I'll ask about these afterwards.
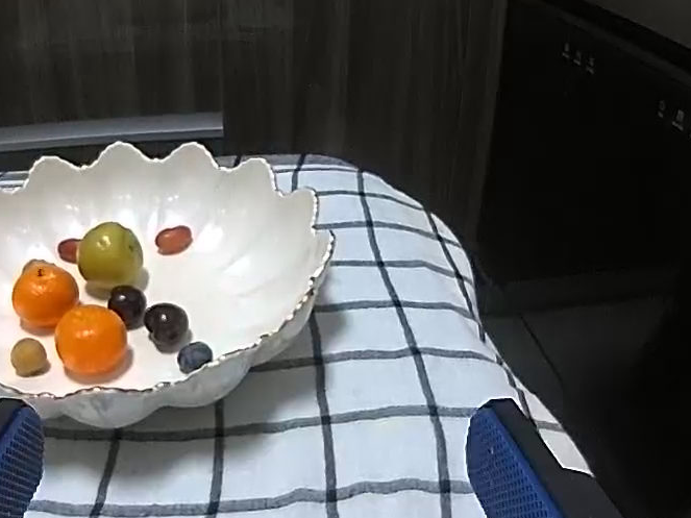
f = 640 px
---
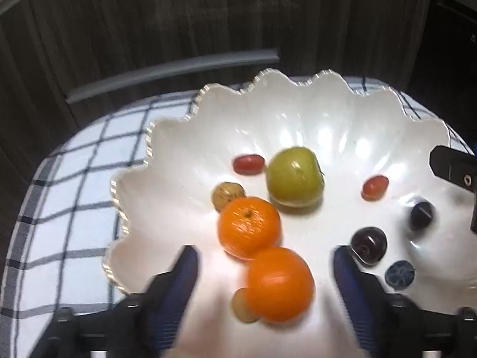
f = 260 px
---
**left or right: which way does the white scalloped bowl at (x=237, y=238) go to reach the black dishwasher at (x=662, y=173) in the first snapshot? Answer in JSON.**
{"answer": "right"}

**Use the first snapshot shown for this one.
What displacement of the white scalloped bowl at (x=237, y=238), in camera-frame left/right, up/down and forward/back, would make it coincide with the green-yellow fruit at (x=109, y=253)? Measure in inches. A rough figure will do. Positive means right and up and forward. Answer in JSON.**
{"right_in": -3, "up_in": 0, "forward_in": -2}

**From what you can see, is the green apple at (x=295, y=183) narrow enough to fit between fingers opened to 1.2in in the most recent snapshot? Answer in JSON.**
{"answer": false}

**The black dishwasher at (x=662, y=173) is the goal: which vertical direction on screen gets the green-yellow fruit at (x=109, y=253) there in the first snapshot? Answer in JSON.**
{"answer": "up"}

